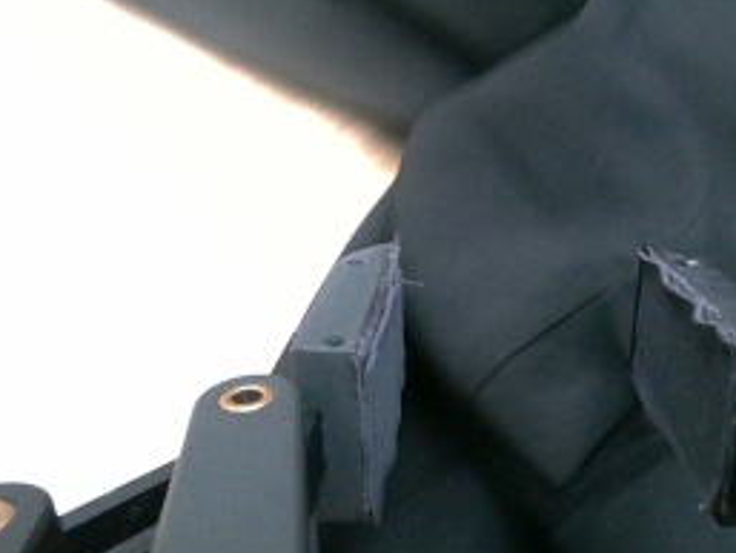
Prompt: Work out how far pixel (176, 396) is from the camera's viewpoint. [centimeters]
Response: It's roughly 13.9 centimeters from the lens.

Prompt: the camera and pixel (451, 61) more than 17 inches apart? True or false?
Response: false

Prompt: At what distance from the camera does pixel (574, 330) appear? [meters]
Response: Its depth is about 0.135 meters.

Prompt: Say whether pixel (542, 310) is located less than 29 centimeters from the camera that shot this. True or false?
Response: true

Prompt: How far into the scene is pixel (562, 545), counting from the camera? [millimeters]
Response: About 129 millimeters from the camera.

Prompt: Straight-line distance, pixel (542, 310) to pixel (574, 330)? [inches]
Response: Looks like 0.3 inches.

